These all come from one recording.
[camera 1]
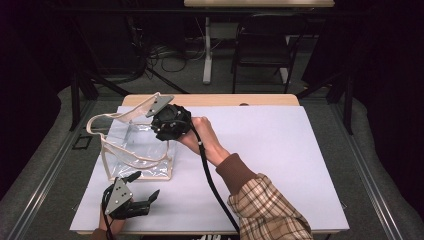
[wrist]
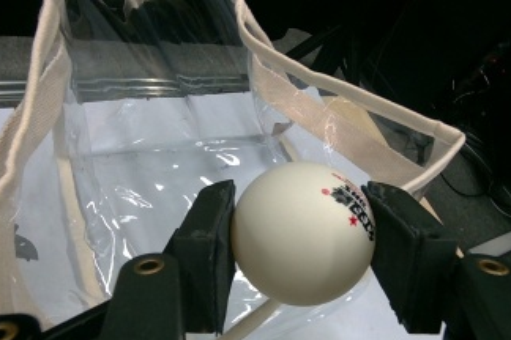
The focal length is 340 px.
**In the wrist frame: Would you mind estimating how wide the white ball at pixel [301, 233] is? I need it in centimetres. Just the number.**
3.6

